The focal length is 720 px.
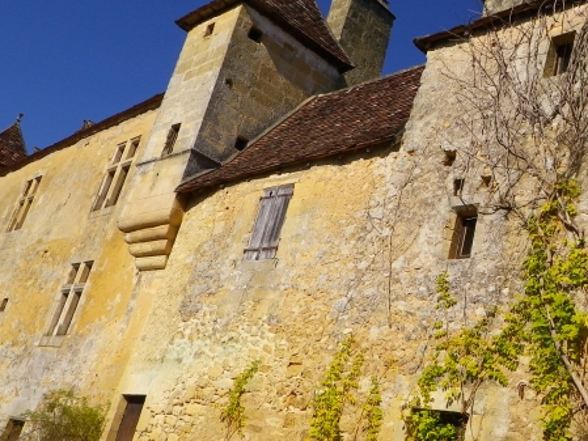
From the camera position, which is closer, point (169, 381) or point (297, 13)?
point (169, 381)

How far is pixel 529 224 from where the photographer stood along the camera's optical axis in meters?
7.00

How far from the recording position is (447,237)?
25.2 feet

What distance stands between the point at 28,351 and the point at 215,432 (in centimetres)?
614

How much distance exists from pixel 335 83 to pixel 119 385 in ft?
23.2

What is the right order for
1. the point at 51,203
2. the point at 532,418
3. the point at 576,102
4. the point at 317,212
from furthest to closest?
the point at 51,203
the point at 317,212
the point at 576,102
the point at 532,418

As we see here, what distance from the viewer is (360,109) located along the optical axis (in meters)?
11.0

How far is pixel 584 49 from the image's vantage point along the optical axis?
759 centimetres

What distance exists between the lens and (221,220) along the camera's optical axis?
10665mm

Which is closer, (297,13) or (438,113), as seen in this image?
(438,113)

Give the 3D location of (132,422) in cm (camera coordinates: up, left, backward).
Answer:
(-278, 222, -1020)

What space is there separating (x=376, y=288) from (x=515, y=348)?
1.86 metres

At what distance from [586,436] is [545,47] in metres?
4.42

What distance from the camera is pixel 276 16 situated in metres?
13.1

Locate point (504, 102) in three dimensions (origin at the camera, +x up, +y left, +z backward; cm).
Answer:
(134, -239, -802)

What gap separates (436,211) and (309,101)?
6088 millimetres

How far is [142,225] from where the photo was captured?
466 inches

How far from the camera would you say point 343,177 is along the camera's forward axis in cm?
921

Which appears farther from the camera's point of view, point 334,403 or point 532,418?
point 334,403

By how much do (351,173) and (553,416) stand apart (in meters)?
4.18

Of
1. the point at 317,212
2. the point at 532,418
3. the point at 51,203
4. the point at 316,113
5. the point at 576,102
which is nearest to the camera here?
the point at 532,418

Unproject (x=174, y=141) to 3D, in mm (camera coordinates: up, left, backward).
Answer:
(1345, 2029, -12485)

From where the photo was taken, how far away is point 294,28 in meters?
13.3
